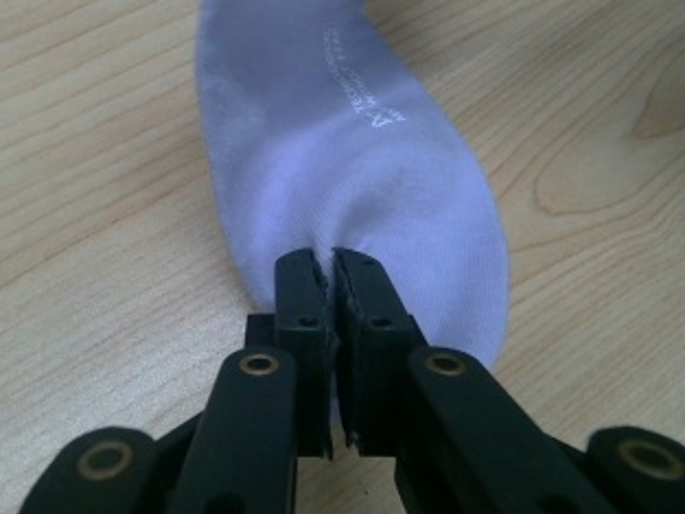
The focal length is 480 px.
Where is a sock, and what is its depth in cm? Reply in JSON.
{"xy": [344, 167], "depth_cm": 10.5}
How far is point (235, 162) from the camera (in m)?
0.110
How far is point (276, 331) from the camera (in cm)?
7.3
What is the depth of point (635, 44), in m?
0.152
